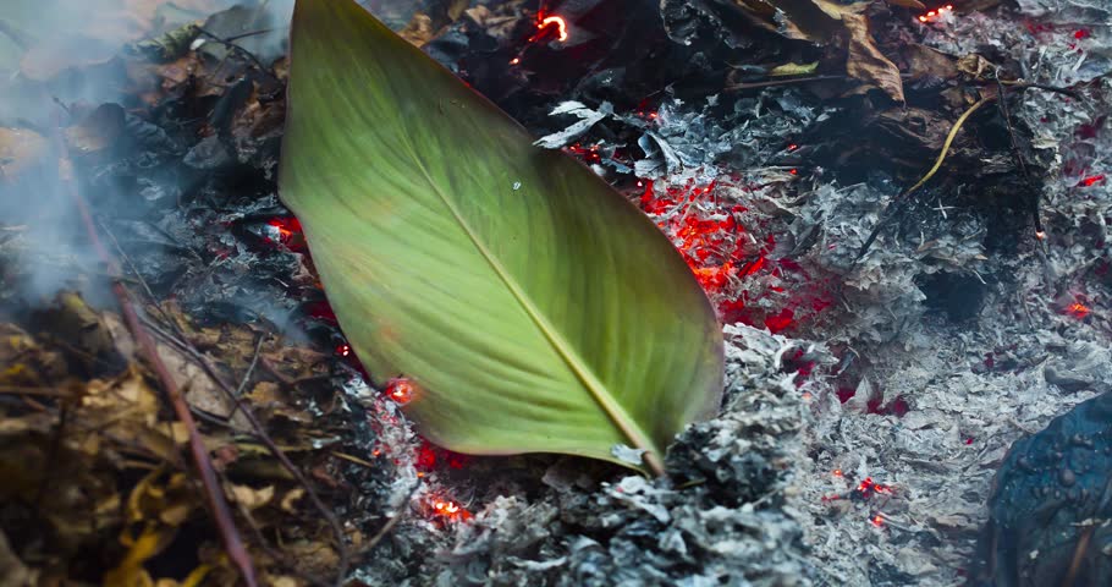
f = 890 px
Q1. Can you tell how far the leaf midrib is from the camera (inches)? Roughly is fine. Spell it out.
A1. nineteen inches

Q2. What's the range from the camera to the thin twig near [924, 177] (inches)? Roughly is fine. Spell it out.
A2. twenty-two inches

